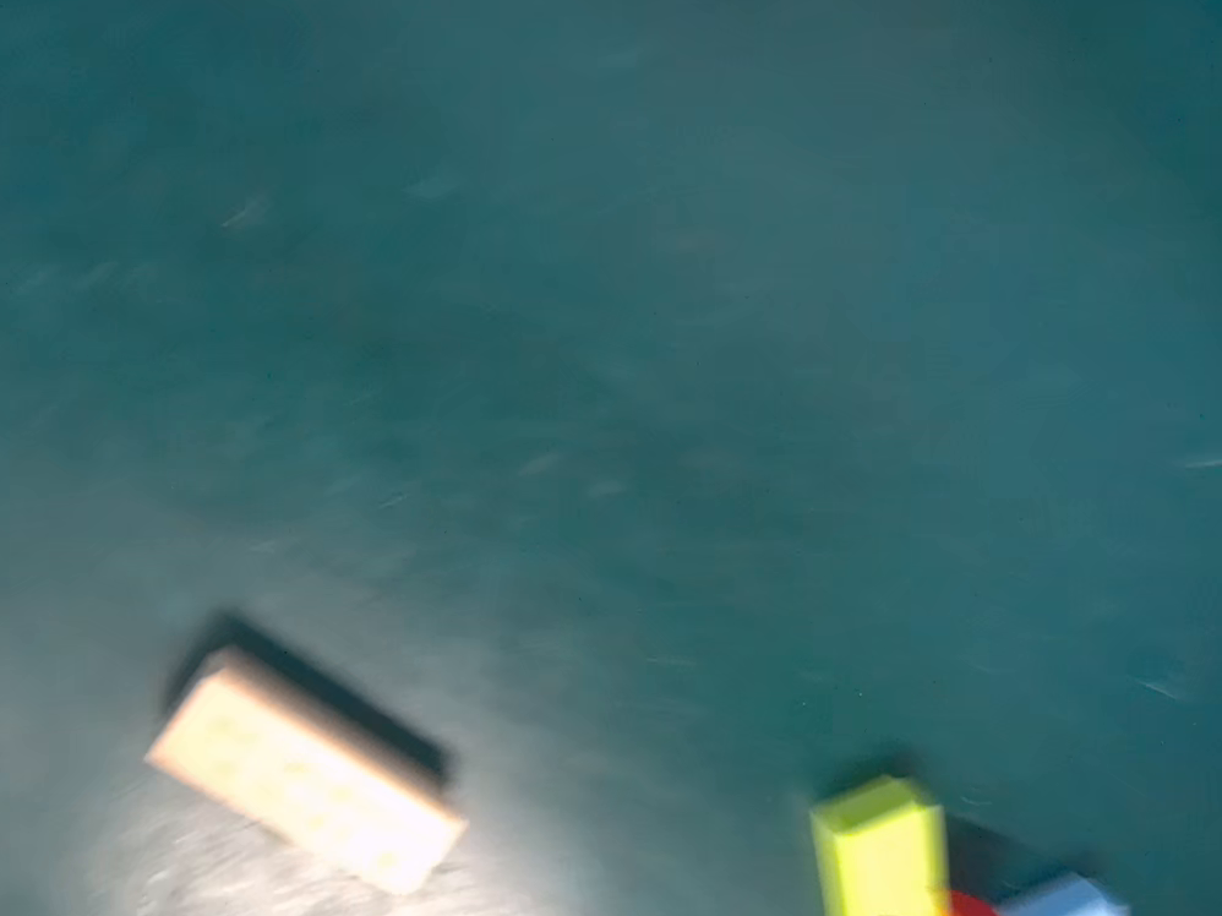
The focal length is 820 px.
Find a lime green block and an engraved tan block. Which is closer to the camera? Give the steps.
Lime green block: at (880, 825), depth ≈ 25.7 cm
Engraved tan block: at (252, 739), depth ≈ 20.4 cm
Depths: 20.4 < 25.7
Answer: engraved tan block
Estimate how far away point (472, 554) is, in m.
0.218
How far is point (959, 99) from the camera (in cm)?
22.7
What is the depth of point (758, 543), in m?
0.240
